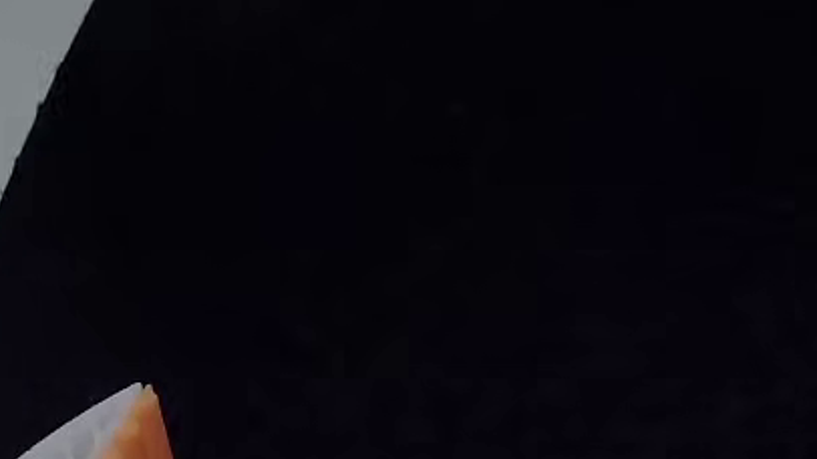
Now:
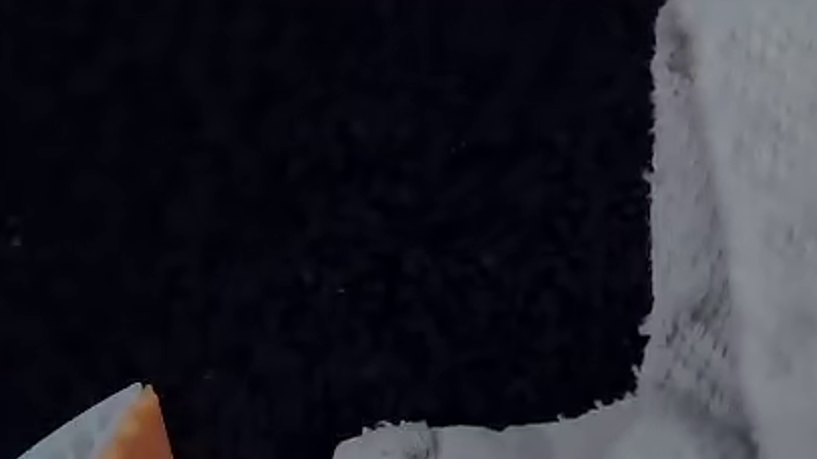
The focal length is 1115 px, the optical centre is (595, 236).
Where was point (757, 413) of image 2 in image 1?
out of view
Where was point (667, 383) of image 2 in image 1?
out of view
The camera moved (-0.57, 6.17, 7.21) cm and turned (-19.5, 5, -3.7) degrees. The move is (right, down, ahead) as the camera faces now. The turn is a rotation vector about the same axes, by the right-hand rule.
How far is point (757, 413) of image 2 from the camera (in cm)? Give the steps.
Same point in image 1: out of view, so can't triangulate
Depth by eye ≈ 11.6 cm
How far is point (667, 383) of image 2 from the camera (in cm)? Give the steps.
Same point in image 1: out of view, so can't triangulate
Depth by eye ≈ 12.6 cm
